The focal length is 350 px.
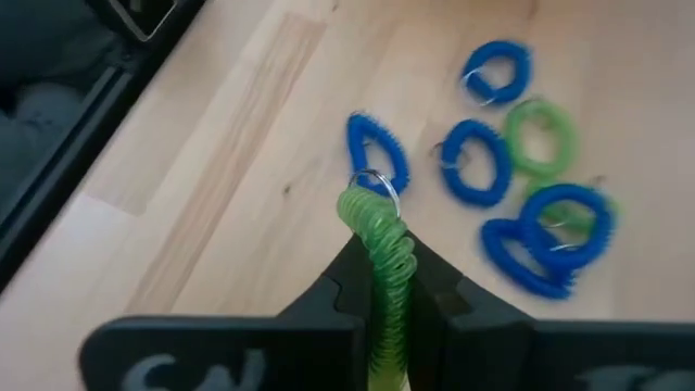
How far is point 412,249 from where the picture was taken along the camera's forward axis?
0.090m

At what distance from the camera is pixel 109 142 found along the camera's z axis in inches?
9.21

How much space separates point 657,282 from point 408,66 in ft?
0.675

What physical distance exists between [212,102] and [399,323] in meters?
0.214

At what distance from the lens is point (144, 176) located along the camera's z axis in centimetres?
22.5

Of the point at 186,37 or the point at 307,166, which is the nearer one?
the point at 307,166

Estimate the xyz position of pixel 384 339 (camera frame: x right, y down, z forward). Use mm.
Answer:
(9, 33, 81)

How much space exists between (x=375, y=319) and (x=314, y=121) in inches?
7.00

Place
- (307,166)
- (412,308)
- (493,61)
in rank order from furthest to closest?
(493,61)
(307,166)
(412,308)

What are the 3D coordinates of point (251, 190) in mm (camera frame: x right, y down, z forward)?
(-60, -4, 223)

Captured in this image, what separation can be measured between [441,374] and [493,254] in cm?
15.8

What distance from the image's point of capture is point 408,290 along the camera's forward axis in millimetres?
81

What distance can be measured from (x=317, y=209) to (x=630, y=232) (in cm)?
19.4

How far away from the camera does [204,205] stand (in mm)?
219

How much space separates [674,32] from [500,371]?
34.9cm

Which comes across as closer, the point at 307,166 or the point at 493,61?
the point at 307,166

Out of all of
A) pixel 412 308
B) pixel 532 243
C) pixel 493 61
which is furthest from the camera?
pixel 493 61

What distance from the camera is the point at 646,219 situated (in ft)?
0.719

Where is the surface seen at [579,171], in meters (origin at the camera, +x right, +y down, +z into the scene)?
(0.152, -0.017, 0.229)

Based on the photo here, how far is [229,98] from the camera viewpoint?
9.57 inches

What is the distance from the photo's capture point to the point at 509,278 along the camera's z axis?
0.681 feet

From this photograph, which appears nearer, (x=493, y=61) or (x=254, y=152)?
(x=254, y=152)

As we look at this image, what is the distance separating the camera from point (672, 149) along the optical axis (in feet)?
0.768
